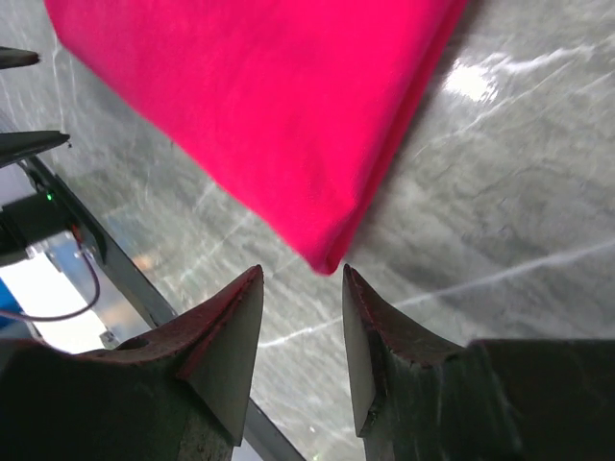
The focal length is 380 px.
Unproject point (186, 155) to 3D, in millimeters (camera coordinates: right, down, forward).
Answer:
(-78, -44, 228)

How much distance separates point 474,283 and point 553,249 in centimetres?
3.0

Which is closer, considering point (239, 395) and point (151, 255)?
point (239, 395)

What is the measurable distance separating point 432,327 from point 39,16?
0.349 m

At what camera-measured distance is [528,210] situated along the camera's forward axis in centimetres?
10.7

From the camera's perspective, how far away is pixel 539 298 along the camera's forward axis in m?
0.117

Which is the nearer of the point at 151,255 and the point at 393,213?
the point at 393,213

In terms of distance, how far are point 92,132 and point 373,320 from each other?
0.329 metres

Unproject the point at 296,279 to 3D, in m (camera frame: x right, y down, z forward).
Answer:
(-0.010, 0.028, 0.210)

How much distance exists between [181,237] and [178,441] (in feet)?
0.816

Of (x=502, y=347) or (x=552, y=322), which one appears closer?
(x=502, y=347)

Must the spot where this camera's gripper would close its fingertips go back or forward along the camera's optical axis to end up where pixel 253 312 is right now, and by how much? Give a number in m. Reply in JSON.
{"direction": "back", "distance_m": 0.024}

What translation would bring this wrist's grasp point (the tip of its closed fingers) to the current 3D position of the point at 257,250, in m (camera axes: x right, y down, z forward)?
(-0.029, -0.006, 0.076)

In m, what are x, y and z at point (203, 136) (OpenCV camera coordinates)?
(-0.051, -0.042, 0.171)

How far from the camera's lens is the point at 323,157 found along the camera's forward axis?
0.131 meters

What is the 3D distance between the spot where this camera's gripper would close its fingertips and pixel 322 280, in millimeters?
46

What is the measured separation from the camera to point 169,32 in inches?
6.05

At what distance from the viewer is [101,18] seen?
18.5 centimetres

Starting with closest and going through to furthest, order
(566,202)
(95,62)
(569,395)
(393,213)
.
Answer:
(569,395) → (566,202) → (393,213) → (95,62)

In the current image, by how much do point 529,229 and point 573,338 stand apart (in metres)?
0.039

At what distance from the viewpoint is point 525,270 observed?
0.382 ft

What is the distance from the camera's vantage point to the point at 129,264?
1.481 feet

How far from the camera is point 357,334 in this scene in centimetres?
9.3

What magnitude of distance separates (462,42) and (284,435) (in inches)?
14.47

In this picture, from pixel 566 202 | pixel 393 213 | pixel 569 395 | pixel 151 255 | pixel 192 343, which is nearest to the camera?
pixel 569 395

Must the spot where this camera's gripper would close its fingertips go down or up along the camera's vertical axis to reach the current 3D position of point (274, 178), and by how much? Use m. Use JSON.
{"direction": "up", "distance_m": 0.039}

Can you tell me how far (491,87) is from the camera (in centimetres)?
9.9
